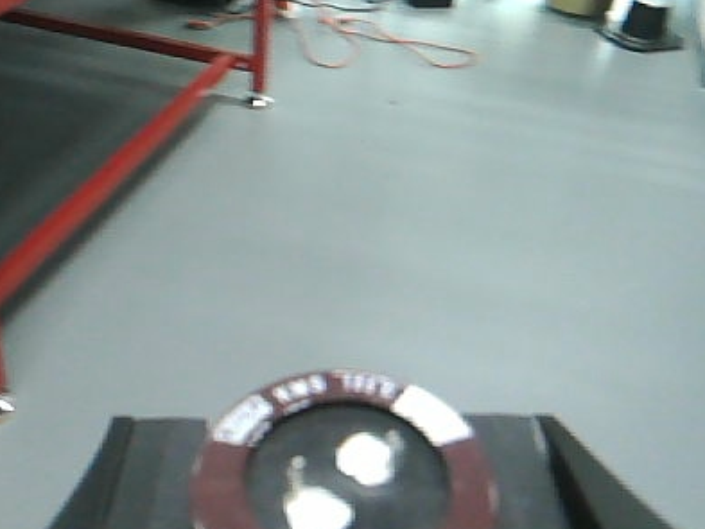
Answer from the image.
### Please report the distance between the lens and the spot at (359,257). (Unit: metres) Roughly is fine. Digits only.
2.00

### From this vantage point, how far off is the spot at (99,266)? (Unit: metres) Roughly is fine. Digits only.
1.91

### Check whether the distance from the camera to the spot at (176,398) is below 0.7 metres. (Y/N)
N.

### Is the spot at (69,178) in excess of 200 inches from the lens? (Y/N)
N.

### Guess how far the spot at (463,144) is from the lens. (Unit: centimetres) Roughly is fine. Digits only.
247

